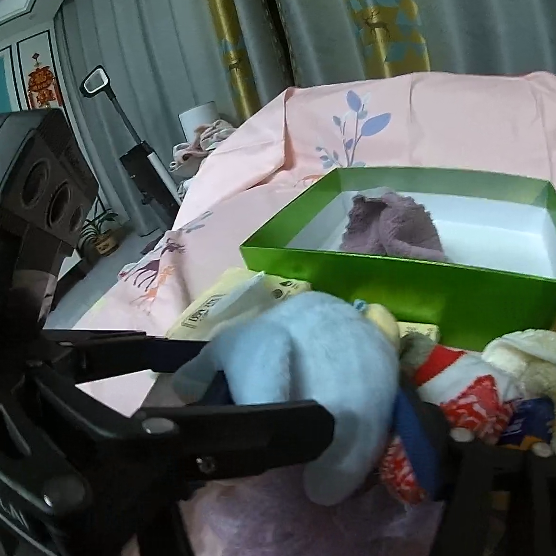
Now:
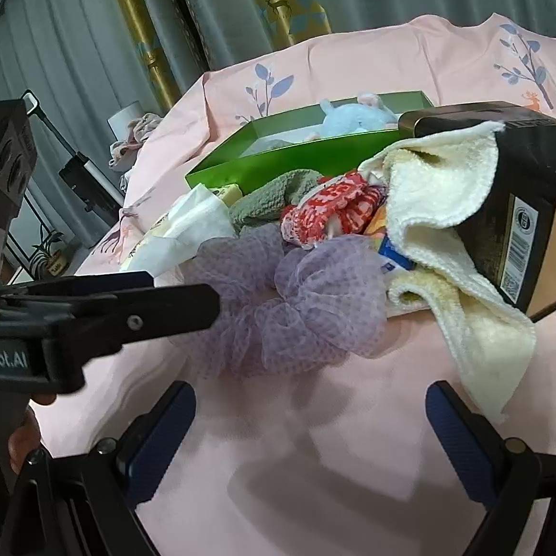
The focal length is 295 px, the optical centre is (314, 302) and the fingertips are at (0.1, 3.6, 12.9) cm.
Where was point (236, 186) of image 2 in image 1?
[308, 285]
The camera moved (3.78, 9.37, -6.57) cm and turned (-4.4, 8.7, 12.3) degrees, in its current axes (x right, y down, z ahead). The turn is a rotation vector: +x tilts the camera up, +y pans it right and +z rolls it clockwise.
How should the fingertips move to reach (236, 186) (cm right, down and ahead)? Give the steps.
Same point in image 1: (308, 285)
Lens distortion: too large to triangulate
Depth by eye: about 27.7 cm
Right of the camera: about -7.9 cm
Down from the camera: about -11.8 cm
Offset = (right, down, depth) - fingertips = (-7.9, -11.8, 27.7) - (0.1, 3.6, 12.9) = (-8.0, -15.4, 14.8) cm
Would the fingertips close on that exact spot? no
